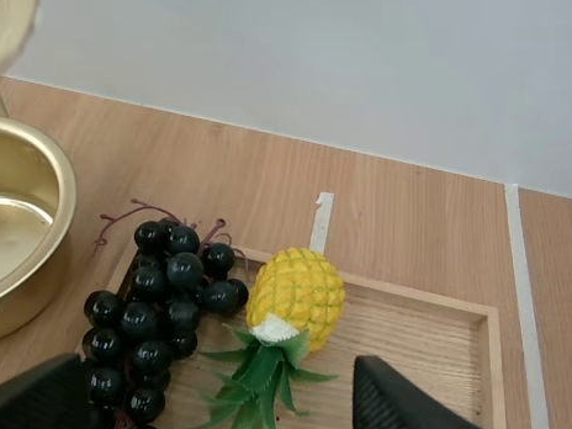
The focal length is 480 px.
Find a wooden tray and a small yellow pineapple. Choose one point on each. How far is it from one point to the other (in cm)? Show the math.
Wooden tray: at (419, 342), depth ≈ 32.5 cm
Small yellow pineapple: at (296, 296), depth ≈ 27.1 cm
Offset in the image plane ≈ 9.4 cm
Depth offset = 32.5 - 27.1 = 5.4 cm
Distance = sqrt(offset in the image plane^2 + depth offset^2) = sqrt(9.4^2 + 5.4^2) = 10.8 cm
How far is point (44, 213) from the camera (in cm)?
35.8
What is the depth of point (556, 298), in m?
0.366
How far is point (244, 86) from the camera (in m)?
0.410
